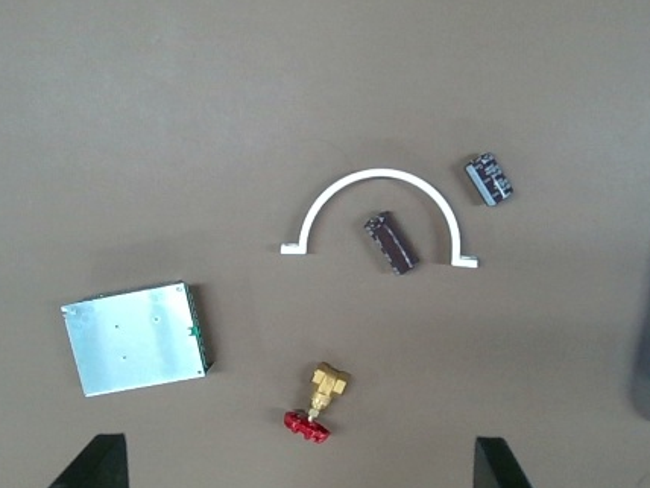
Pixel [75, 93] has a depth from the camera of 23.9 inches.
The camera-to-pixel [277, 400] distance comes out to 25.2 inches.
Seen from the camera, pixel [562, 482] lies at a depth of 25.1 inches.
